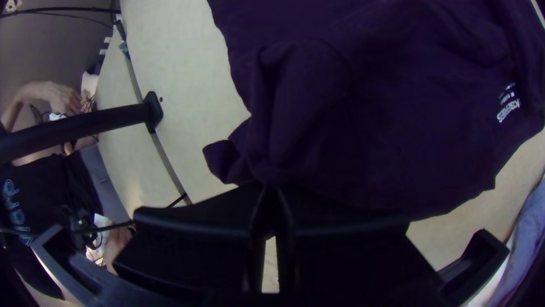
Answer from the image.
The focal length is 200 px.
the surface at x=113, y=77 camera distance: 29.6 cm
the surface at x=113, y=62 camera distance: 29.0 cm
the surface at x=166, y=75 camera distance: 21.7 cm
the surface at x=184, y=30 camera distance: 19.3 cm
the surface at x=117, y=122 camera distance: 18.3 cm
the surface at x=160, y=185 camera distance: 27.5 cm
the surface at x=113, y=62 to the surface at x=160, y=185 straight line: 28.1 cm
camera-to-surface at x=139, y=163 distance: 29.7 cm
